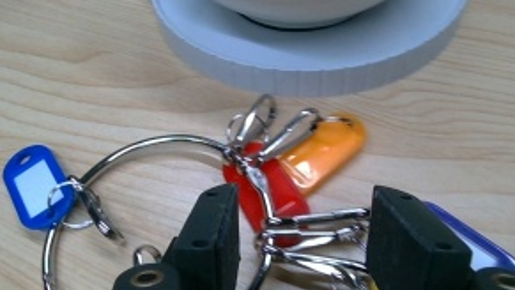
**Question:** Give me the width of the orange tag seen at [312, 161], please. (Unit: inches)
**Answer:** Around 0.6 inches.

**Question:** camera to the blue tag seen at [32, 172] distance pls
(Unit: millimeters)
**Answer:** Around 153 millimeters.

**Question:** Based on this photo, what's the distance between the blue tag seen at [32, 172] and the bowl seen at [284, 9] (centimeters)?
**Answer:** Around 11.8 centimeters.

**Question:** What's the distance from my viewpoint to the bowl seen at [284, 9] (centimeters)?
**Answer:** Around 14.9 centimeters.

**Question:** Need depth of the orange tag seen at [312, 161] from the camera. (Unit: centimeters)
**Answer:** Around 15.0 centimeters.

